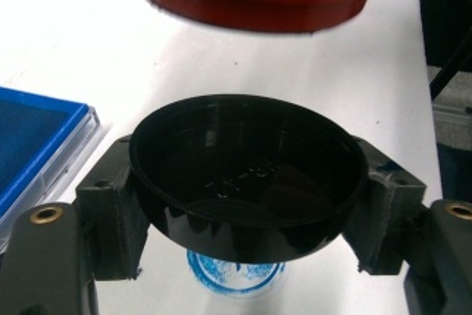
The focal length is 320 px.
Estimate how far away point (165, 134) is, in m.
0.084
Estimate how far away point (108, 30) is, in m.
0.261
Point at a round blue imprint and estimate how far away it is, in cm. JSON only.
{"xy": [238, 280], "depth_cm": 13.5}
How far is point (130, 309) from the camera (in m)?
0.128
